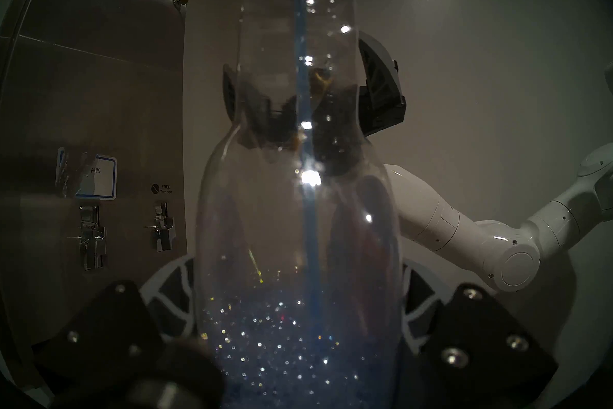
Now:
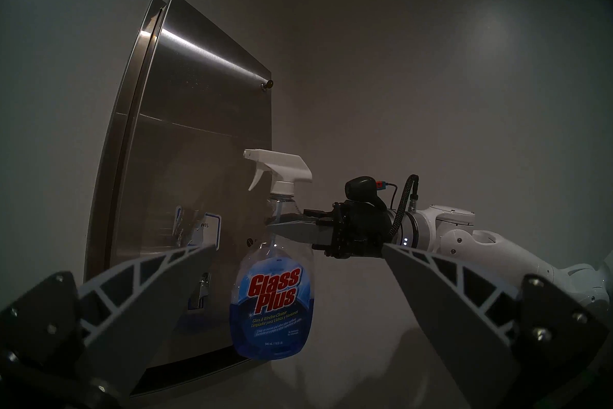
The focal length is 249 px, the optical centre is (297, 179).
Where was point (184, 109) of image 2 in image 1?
[72, 26]
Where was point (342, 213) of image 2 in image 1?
moved
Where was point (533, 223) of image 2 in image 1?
[444, 174]
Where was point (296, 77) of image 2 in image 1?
[219, 0]
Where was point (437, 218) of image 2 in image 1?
moved
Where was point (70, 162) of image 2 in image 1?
out of view
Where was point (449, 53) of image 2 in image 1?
out of view
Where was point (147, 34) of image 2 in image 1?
out of view
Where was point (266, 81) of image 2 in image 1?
out of view
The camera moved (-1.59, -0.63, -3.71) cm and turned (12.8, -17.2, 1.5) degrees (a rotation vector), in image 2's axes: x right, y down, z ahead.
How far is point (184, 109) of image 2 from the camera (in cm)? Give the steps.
Same point in image 1: (72, 26)
Lens distortion: too large to triangulate
Depth ≈ 39.9 cm
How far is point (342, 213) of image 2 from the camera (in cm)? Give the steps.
Same point in image 1: it moved, so can't triangulate
Depth ≈ 33.5 cm
